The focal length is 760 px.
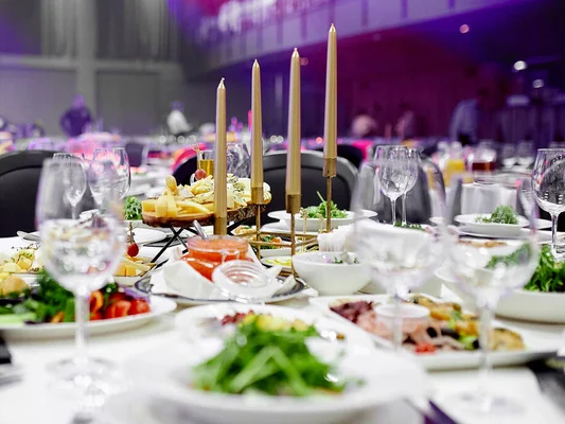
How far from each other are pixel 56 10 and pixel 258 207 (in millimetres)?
18494

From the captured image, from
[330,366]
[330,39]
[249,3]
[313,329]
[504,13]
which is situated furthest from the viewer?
[249,3]

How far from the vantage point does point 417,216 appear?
1620mm

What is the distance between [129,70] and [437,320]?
63.5 ft

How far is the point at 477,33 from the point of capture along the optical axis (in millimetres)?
10305

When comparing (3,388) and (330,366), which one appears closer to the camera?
(330,366)

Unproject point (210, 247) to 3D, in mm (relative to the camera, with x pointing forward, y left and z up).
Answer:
(1298, 123, -61)

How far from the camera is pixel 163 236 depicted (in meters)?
1.90

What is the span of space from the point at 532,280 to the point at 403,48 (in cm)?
1186

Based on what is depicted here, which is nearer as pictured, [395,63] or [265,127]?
[395,63]

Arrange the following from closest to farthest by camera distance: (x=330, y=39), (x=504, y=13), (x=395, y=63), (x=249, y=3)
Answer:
(x=330, y=39) < (x=504, y=13) < (x=395, y=63) < (x=249, y=3)

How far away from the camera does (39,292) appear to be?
3.81 ft

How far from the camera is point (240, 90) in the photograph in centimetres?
2230

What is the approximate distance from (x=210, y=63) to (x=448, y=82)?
25.4 feet

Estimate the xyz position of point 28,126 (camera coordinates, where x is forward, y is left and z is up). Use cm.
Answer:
(1021, 342, 115)

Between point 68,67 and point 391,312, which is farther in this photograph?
point 68,67

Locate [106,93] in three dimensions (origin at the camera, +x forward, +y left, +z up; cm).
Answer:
(1943, 450, 302)

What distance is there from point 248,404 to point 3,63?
63.1 feet

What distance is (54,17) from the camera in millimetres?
18348

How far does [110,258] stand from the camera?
897 mm

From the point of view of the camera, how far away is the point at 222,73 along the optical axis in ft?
63.7

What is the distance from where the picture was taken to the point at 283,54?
15532mm

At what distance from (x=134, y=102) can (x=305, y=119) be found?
456 cm
